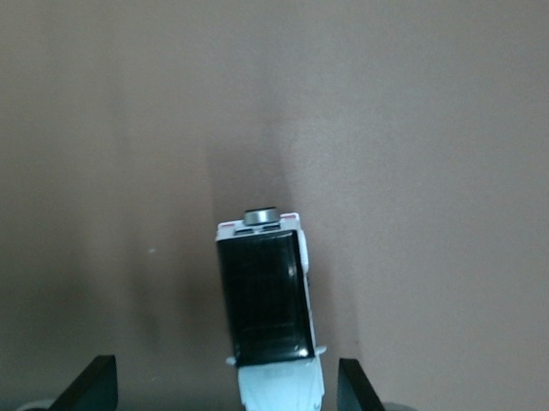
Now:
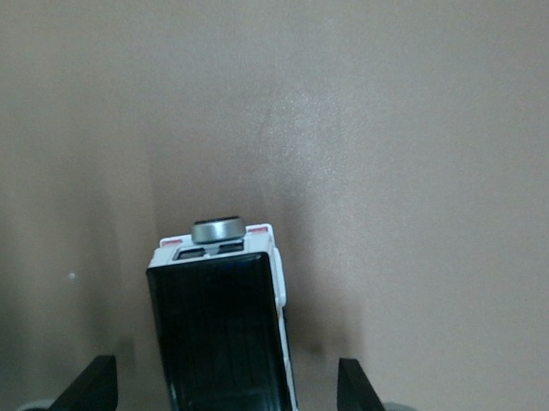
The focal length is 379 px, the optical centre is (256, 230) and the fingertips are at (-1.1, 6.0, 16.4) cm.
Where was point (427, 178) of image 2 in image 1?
[415, 180]
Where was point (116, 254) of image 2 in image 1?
[183, 235]
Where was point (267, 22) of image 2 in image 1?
[295, 66]
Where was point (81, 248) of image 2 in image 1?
[158, 231]
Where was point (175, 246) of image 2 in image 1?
[231, 227]
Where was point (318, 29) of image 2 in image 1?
[333, 70]
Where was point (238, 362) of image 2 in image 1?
[277, 302]
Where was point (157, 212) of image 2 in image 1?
[214, 205]
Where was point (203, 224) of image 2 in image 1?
[251, 212]
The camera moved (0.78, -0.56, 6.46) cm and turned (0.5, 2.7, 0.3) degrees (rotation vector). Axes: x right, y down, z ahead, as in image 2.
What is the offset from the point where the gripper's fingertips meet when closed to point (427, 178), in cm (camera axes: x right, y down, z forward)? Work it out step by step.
Match in image 1: (415, 180)
Lens distortion: small
Without the rotation = (415, 180) rotated by (-0.5, -2.7, -0.3) degrees = (394, 183)
Disparity in x = 394 - 427 = -33 px
Pixels from centre = 394 - 256 = 138 px
Depth = (focal length · move right - pixels from centre · move ahead) / disparity = (379 · 0.78 - 138 · 6.46) / (-33) = (295.62 - 891.48) / (-33) = -595.86 / (-33) = 18.1 cm
Right of the camera = (x - centre x) · depth / focal length = (427 - 256) · 18.1 / 379 = 8.2 cm
Down from the camera = (y - centre y) · depth / focal length = (178 - 230) · 18.1 / 379 = -2.5 cm
Offset = (right, down, depth) - fingertips = (8.2, -2.5, 18.1) - (-1.1, 6.0, 16.4) = (9.3, -8.5, 1.7) cm
Between the fingers? no
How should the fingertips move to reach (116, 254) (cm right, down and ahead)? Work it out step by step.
Match in image 1: (183, 235)
Lens distortion: small
Without the rotation = (183, 235) rotated by (-0.5, -2.7, -0.3) degrees = (164, 239)
Disparity in x = 164 - 116 = 48 px
Pixels from centre = 164 - 256 = -92 px
Depth = (focal length · move right - pixels from centre · move ahead) / disparity = (379 · 0.78 - (-92) · 6.46) / 48 = (295.62 - (-594.32)) / 48 = 889.94 / 48 = 18.5 cm
Right of the camera = (x - centre x) · depth / focal length = (116 - 256) · 18.5 / 379 = -6.8 cm
Down from the camera = (y - centre y) · depth / focal length = (254 - 230) · 18.5 / 379 = 1.2 cm
Offset = (right, down, depth) - fingertips = (-6.8, 1.2, 18.5) - (-1.1, 6.0, 16.4) = (-5.7, -4.8, 2.1) cm
Between the fingers? no
